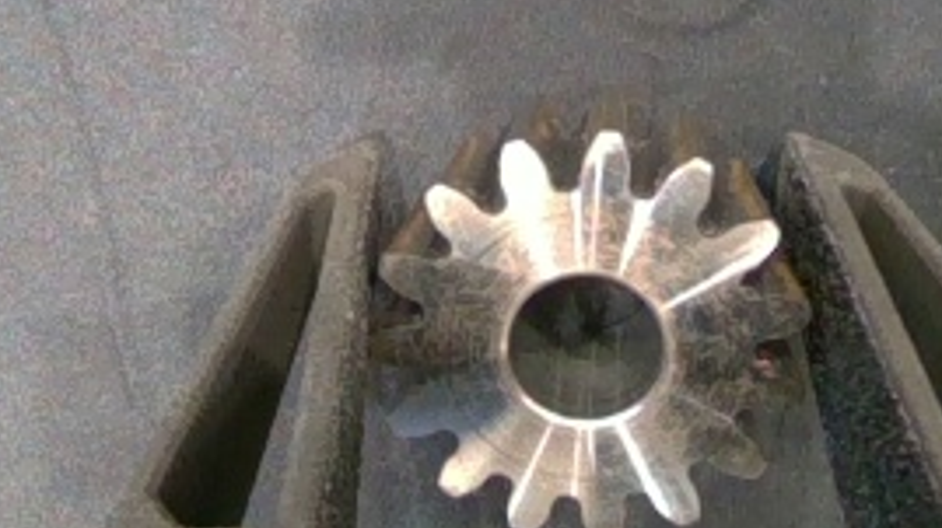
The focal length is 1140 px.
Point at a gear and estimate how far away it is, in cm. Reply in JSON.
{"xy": [576, 351], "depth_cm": 11.3}
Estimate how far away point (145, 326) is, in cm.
14.0
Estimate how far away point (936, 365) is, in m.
0.095
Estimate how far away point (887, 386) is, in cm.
8.7
